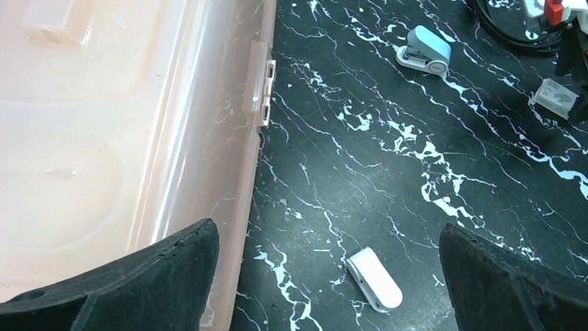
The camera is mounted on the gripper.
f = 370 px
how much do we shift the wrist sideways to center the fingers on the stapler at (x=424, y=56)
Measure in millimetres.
The lateral offset of the stapler at (x=424, y=56) from the gripper fingertips is 118 mm to the right.

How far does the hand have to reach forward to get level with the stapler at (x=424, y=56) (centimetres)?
Projected onto the approach axis, the distance from the fingertips to the stapler at (x=424, y=56) comes to 34.3 cm.

